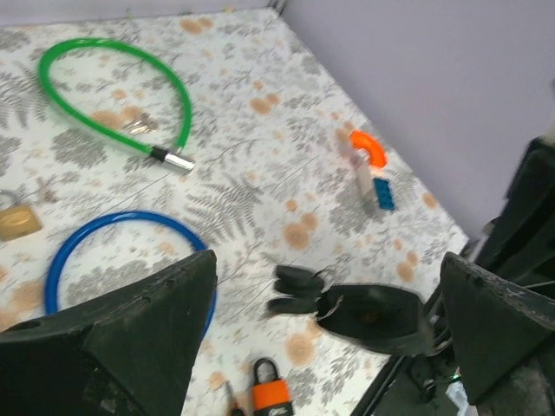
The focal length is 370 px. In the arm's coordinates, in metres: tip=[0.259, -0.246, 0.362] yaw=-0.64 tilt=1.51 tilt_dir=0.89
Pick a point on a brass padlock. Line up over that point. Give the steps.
Brass padlock: pixel (16, 223)
Going straight down, the gripper lands at: (163, 394)
Offset right in the picture ≈ -0.189 m
Offset up in the picture ≈ 0.147 m
Picture right, in the arm's axes = (cos(yaw), sin(yaw)) = (cos(-0.64), sin(-0.64)) = (0.802, -0.597)
Picture up, in the arm's axes = (-sin(yaw), cos(yaw)) = (0.597, 0.802)
Move = offset right × picture right + offset up × picture up = -0.189 × (0.802, -0.597) + 0.147 × (0.597, 0.802) = (-0.064, 0.231) m
New position = tip + move = (0.259, -0.246) + (-0.064, 0.231) = (0.195, -0.015) m
Distance to move = √((-0.064)² + 0.231²) = 0.240 m
Lined up already (within 0.02 m)? 0.240 ≥ 0.02, so no
